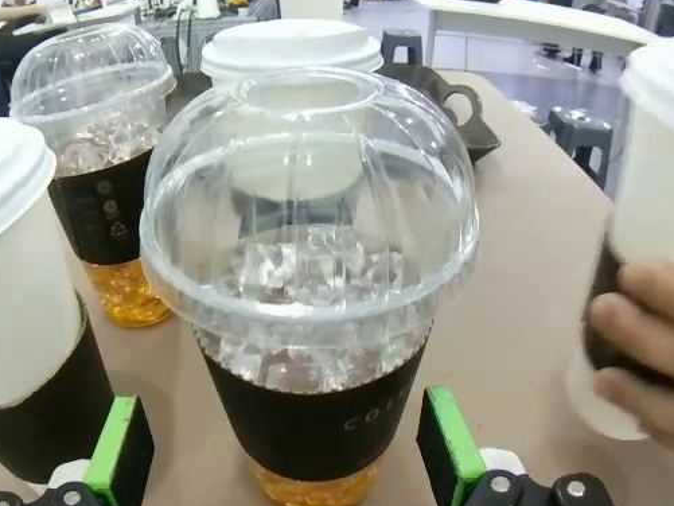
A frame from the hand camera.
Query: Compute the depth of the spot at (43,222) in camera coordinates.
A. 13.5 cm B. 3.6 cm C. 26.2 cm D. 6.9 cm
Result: A
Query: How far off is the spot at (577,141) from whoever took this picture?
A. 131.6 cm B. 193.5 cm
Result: B
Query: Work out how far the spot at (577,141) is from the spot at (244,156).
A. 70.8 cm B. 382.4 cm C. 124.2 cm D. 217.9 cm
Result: D
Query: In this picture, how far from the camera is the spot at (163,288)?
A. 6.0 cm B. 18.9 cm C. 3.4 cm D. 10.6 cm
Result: D
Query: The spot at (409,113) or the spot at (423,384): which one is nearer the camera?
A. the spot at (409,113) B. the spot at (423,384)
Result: A
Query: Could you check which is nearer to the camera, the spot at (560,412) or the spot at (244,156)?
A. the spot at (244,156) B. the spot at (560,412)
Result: A
